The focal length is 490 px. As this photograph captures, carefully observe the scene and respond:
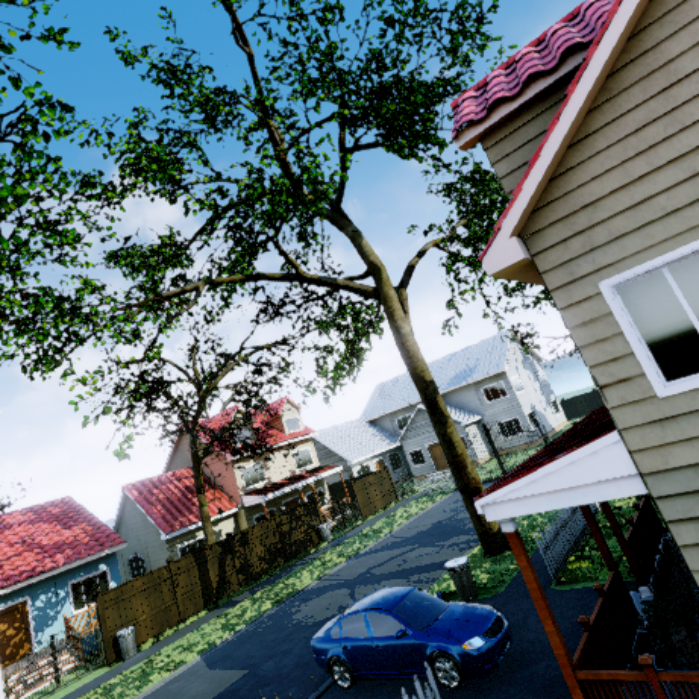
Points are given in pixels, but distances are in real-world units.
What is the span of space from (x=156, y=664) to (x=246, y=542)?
842cm

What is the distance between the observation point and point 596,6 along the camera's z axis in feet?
20.8

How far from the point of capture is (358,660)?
36.9 feet

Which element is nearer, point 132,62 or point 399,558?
point 132,62

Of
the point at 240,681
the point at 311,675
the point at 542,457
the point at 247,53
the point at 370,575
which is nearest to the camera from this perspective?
the point at 542,457

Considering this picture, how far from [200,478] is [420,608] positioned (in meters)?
16.5

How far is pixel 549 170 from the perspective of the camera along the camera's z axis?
597 centimetres

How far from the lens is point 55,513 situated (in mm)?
26150

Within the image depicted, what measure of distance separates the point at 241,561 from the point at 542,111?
24288 mm

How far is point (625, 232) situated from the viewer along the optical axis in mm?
5718

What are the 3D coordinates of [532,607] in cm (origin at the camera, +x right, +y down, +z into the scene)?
(419, 593, 1246)

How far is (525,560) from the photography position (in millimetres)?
6793

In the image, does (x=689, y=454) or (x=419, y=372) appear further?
(x=419, y=372)

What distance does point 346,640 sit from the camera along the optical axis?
37.6 feet

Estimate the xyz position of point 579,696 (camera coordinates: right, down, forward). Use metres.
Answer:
(2.71, 4.10, 6.55)

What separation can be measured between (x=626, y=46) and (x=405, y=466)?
143 ft

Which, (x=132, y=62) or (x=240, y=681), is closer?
(x=240, y=681)

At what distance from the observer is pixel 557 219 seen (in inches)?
240

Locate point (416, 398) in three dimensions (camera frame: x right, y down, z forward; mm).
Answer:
(5848, 4161, 45824)

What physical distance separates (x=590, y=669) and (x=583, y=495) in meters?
2.62

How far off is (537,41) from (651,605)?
32.5ft

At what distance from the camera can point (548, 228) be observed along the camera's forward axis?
244 inches

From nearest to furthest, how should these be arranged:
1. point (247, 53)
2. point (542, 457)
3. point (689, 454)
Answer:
1. point (689, 454)
2. point (542, 457)
3. point (247, 53)
